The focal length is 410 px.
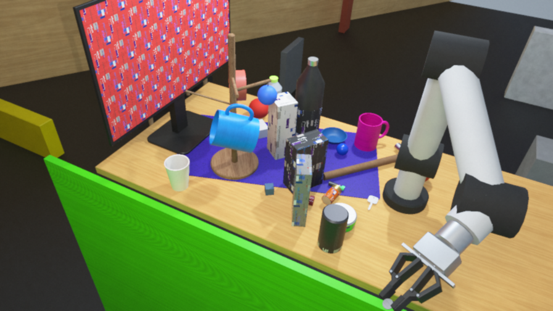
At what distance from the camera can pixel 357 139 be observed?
4.555 feet

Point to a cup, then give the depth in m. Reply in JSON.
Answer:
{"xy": [179, 175], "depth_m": 1.162}

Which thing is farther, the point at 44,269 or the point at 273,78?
the point at 44,269

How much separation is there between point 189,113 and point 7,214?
1.277 metres

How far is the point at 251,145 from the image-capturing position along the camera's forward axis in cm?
102.4

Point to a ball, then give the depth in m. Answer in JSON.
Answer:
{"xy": [342, 149], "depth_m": 1.344}

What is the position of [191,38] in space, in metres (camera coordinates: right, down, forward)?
(-0.267, -0.368, 1.289)

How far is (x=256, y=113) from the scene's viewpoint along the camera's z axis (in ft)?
4.861

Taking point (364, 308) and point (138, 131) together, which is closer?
point (364, 308)

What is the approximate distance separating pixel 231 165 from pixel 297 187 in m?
0.322

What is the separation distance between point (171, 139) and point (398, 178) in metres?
0.744

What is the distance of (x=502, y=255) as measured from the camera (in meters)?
1.075

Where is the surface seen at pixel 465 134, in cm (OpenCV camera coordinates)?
(36.0, -4.0, 78.4)

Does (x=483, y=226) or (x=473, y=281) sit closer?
(x=483, y=226)

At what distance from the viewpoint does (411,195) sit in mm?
1161

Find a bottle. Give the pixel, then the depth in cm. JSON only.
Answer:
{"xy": [309, 98], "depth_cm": 125.9}

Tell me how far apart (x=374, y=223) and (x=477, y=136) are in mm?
447

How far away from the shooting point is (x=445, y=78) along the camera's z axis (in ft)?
2.717

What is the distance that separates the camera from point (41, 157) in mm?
2436

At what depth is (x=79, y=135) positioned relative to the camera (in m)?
2.619
